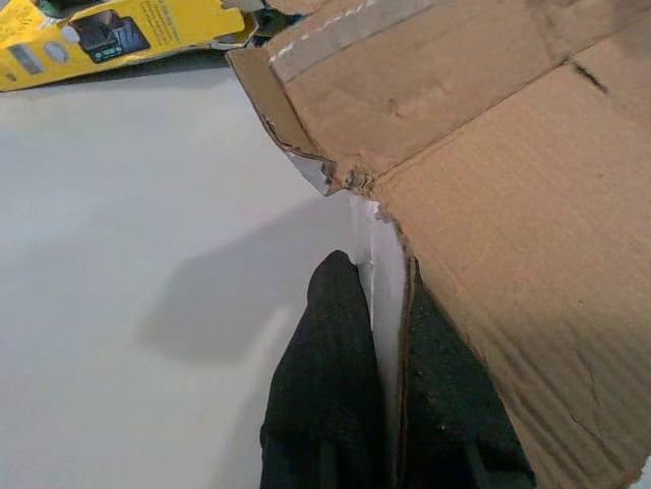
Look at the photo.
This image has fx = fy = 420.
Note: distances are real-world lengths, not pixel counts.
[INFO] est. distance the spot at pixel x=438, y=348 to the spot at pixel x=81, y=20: 29.3cm
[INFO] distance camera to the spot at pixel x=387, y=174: 12.9cm
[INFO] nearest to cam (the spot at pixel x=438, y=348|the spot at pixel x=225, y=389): the spot at pixel x=438, y=348
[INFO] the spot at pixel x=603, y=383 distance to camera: 9.9cm
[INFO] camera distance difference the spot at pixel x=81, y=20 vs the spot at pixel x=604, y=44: 9.6cm
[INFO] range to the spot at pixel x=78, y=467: 11.3cm
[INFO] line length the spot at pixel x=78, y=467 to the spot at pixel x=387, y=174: 12.1cm
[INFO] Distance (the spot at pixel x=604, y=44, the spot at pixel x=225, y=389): 18.4cm
